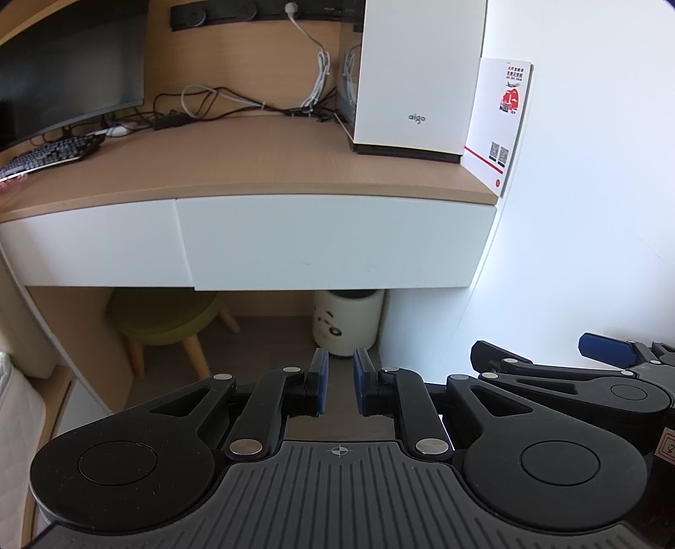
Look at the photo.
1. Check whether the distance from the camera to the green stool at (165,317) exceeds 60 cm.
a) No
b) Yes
b
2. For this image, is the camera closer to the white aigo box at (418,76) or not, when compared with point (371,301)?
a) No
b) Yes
b
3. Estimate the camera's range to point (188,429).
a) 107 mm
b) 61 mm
b
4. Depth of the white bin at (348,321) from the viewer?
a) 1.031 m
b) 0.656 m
a
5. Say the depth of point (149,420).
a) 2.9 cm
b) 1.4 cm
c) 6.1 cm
c
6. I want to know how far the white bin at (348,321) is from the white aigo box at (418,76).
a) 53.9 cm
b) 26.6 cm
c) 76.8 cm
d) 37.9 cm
c
